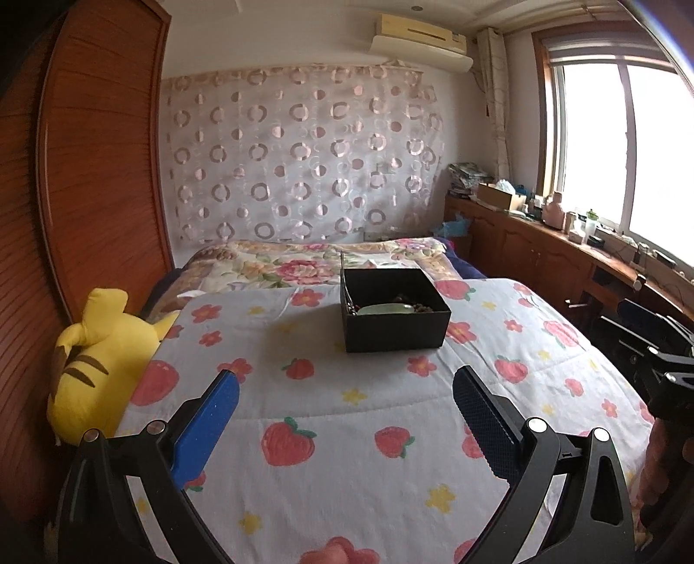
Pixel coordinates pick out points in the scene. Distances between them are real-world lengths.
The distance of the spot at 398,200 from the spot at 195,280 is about 173 cm.
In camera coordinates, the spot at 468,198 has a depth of 196 cm.
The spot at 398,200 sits 213 cm from the camera.
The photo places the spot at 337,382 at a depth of 28 cm.
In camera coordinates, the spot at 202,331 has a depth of 35 cm.
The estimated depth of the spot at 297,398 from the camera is 26 cm.
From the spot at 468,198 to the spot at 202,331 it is 219 cm.
